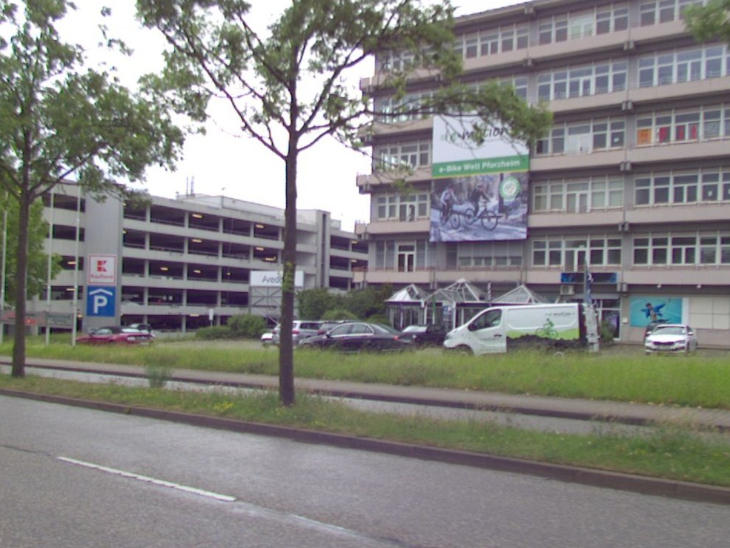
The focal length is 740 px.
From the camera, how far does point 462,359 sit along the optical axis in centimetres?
2097

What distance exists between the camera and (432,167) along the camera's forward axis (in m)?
62.6

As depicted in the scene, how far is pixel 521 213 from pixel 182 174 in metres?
41.1

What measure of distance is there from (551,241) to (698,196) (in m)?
10.6

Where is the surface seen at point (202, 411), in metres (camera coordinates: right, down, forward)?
(-2.73, 2.26, 12.21)

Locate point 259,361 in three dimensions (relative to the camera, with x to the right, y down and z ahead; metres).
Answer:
(-3.47, 2.80, 24.09)

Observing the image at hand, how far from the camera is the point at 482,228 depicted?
59908 mm

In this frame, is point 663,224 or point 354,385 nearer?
point 354,385

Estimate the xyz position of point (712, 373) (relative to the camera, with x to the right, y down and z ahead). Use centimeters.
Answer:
(768, 215, 1682)

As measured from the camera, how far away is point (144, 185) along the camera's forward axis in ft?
70.3

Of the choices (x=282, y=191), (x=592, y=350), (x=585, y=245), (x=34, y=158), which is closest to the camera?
(x=282, y=191)

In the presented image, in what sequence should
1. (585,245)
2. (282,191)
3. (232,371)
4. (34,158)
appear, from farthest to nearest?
(585,245), (232,371), (34,158), (282,191)

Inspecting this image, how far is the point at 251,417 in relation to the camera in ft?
36.4

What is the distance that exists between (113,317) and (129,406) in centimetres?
6415

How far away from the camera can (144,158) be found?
16.9 m

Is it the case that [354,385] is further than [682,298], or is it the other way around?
[682,298]

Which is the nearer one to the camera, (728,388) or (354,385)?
(728,388)

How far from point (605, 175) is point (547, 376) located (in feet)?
137

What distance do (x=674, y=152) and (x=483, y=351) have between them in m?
35.7

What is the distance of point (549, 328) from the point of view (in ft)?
75.6

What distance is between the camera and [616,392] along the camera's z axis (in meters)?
16.2

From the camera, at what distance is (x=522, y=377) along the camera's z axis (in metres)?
18.0

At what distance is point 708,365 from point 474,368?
5.72 metres
